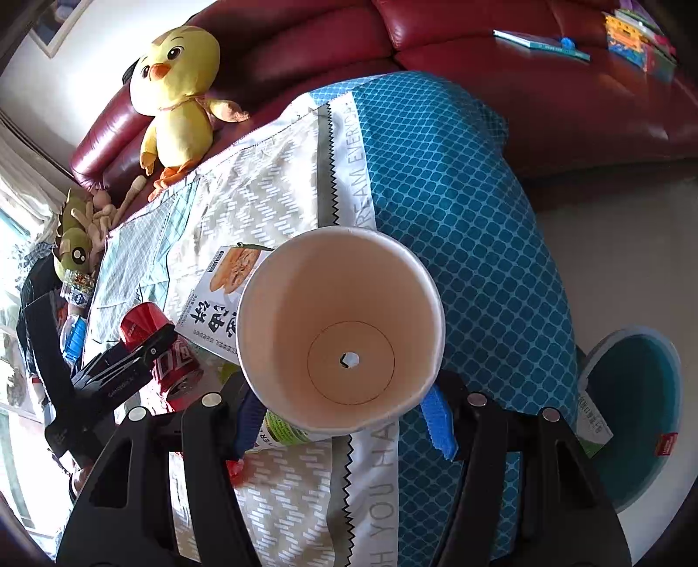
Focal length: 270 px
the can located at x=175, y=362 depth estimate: 20.8 centimeters.
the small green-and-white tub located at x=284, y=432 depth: 16.6 centimeters.
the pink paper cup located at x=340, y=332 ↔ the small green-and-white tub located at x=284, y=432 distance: 11.6 centimeters.
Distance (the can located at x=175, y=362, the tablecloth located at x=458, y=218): 28.8 centimeters.
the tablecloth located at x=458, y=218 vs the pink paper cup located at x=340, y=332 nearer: The pink paper cup.
